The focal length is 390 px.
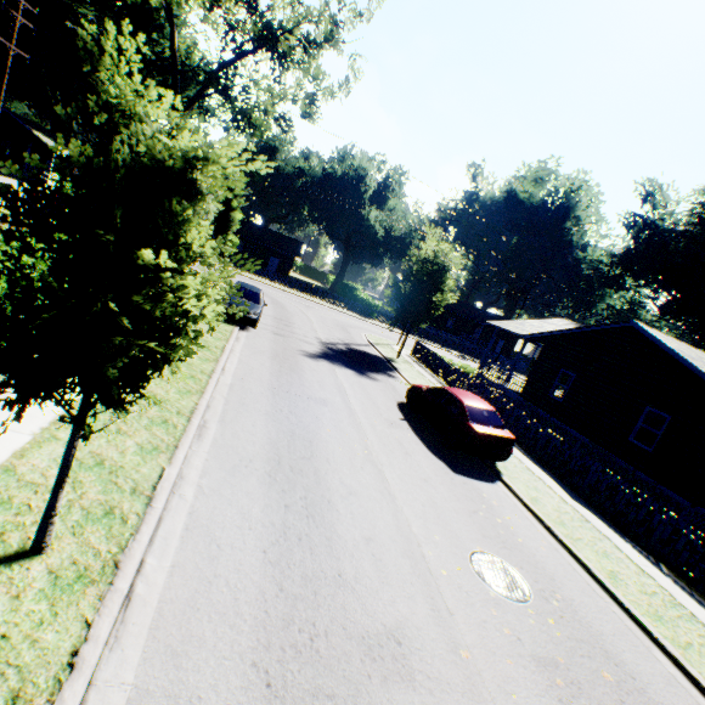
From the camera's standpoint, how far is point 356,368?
18575mm

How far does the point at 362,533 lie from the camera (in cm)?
683

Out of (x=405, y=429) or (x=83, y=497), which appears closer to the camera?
(x=83, y=497)

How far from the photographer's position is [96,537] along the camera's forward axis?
4.58 m

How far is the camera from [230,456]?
7.48m

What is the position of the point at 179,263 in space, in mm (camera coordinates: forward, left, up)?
(3801, 1716, 886)

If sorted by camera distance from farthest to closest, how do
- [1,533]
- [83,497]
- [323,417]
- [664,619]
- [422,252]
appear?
[422,252] > [323,417] > [664,619] > [83,497] > [1,533]

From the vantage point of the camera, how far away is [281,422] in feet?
32.1

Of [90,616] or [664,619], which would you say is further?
[664,619]

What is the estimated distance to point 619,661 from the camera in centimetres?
632

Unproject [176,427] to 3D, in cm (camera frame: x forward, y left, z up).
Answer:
(750, 340, -144)

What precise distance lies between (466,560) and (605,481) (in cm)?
807

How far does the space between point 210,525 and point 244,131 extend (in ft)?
73.8

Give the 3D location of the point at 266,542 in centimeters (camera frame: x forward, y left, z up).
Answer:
(574, 126, -278)

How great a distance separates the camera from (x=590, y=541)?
997cm

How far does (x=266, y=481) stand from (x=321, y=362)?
10.1 m

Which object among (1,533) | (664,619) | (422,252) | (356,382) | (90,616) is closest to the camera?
(90,616)

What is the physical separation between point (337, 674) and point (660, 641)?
650cm

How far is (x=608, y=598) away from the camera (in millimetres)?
7991

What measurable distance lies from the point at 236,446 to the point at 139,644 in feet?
13.7

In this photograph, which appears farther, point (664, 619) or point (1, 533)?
point (664, 619)

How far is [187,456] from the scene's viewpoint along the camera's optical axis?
6.97 meters

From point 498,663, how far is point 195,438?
607 centimetres
